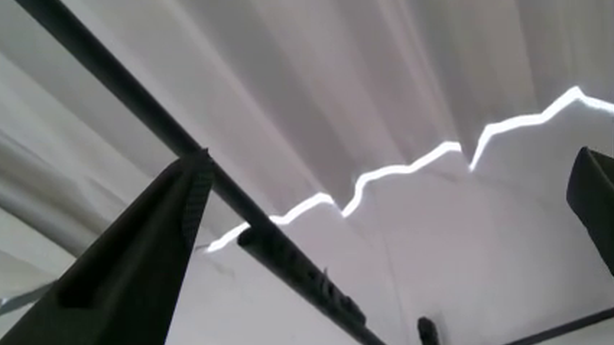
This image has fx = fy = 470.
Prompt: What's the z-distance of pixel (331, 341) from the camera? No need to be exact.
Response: The depth is 121 centimeters.

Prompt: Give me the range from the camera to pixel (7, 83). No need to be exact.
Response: Roughly 115 centimeters.

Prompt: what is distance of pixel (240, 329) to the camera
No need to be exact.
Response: Estimated at 137 centimeters.

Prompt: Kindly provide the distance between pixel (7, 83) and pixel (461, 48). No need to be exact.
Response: They're about 109 centimeters apart.

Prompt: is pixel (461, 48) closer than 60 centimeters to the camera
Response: no

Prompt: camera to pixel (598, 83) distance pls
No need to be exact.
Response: Pixel (598, 83) sits about 127 centimeters away.

